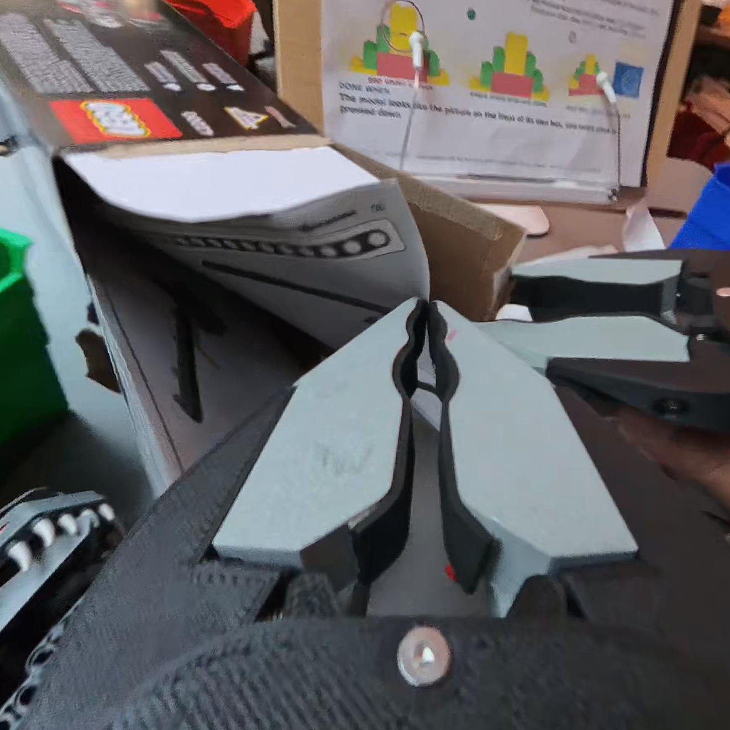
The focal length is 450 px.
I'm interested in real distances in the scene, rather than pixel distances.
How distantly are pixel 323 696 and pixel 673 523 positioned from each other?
54mm

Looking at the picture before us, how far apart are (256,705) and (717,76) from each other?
2.557 metres

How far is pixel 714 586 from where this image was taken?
5.5 cm

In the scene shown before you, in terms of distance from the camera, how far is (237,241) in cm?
13.3

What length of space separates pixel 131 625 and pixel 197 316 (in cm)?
12.7

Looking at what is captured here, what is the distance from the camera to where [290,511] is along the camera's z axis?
7.3 cm

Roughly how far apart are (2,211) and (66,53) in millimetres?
212

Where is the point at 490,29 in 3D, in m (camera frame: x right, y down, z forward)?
(0.089, -0.235, 0.291)

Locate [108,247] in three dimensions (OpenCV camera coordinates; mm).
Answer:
(-83, -40, 160)

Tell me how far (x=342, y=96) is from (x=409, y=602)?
0.296 meters

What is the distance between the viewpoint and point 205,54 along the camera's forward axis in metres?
0.201

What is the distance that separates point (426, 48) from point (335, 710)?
1.142ft

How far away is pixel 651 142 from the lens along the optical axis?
1.165 feet

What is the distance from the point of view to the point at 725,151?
199.1 centimetres

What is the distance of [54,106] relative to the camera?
0.149m

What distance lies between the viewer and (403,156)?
305 millimetres

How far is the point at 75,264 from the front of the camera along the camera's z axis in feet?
1.052

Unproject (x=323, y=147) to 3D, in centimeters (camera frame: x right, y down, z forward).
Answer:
(-1.3, -7.6, 15.5)
